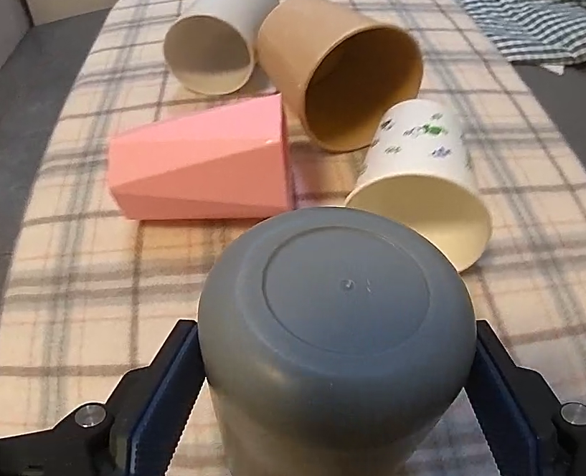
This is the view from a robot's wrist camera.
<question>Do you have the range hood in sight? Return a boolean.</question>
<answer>false</answer>
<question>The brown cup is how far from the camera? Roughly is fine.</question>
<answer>approximately 308 mm</answer>
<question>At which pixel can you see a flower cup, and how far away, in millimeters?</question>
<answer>(420,182), 179 mm</answer>
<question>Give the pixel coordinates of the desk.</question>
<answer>(528,297)</answer>
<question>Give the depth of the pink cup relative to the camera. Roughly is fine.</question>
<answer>approximately 209 mm</answer>
